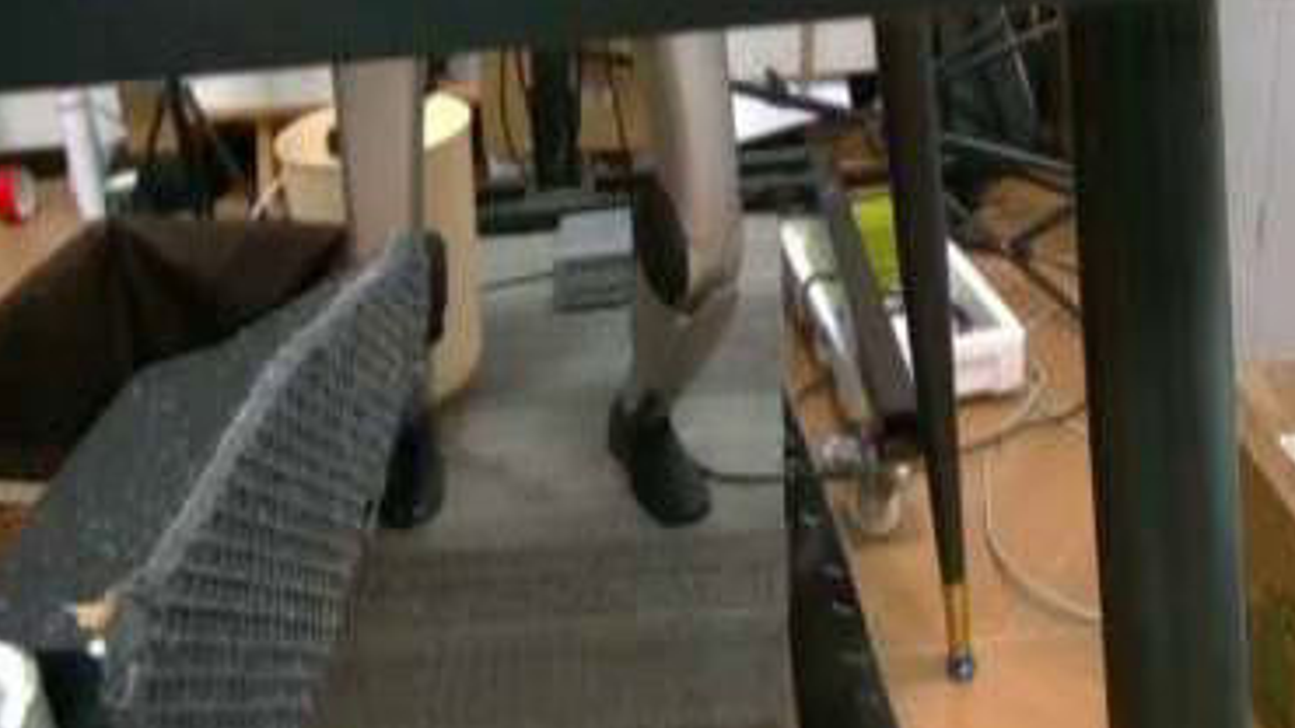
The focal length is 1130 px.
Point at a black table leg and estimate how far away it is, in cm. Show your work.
Location: (1160, 498)
Endpoints: (1098, 509), (1238, 503)
Size in pixels = sqrt((1238 - 1098)**2 + (509 - 503)**2) = 140 px
Physical size ~ 4.8 cm
Depth = focal length * physical size / size in pixels = 1130 * 4.8 / 140 = 38.7 cm
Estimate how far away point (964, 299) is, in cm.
180.5
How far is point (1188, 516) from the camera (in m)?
0.357
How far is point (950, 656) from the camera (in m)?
1.229
